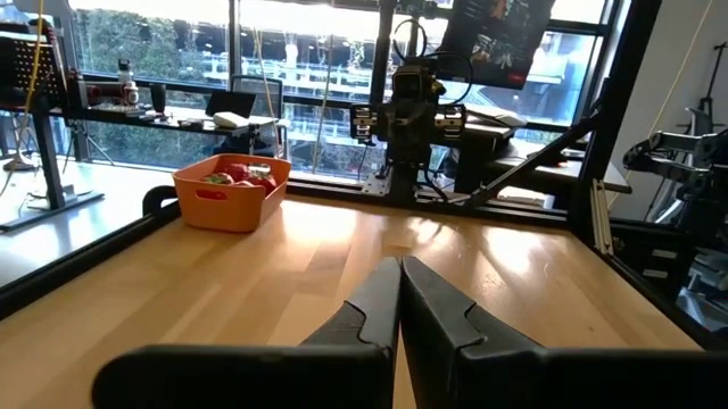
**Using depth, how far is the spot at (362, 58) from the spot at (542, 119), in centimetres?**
166.9 cm.

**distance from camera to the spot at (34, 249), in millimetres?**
2103 mm.

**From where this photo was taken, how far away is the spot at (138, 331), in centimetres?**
34.0 cm.

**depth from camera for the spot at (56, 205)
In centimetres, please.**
260.4 cm.

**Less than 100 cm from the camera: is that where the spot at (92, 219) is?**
No.

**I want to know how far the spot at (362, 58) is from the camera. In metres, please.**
3.149 m.

